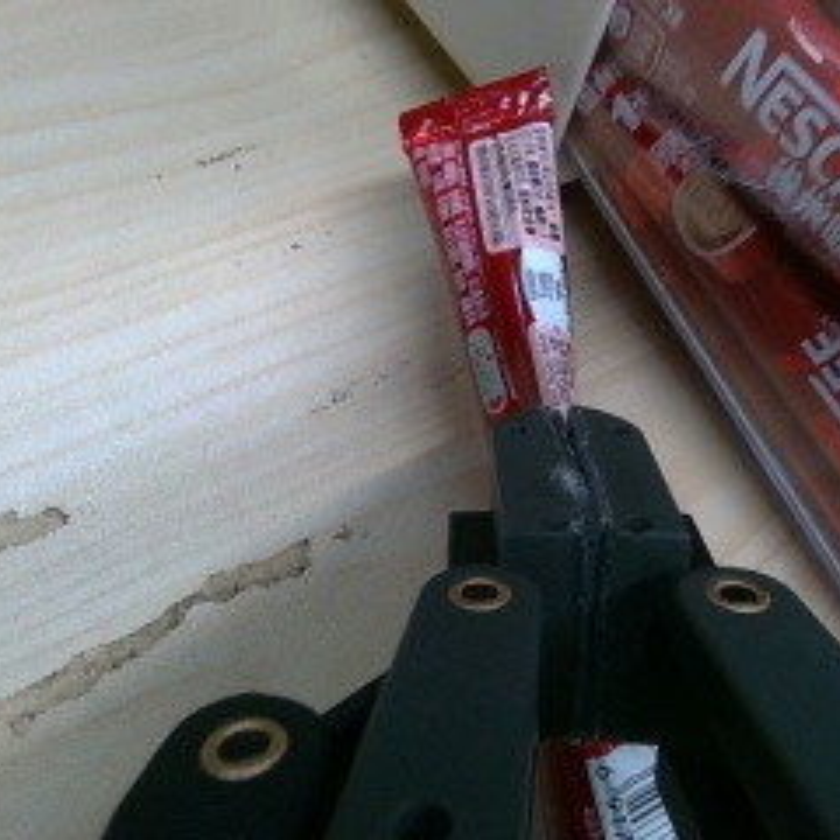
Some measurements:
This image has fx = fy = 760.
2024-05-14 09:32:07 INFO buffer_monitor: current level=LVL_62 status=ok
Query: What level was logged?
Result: The logged level was LVL_62.
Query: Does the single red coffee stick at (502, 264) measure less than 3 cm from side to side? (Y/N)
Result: Y
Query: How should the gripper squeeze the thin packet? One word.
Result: Gently
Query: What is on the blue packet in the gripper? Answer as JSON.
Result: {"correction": "The packet in the gripper is red, not blue", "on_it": "printed text and a barcode"}
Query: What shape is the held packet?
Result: Long, narrow and flat
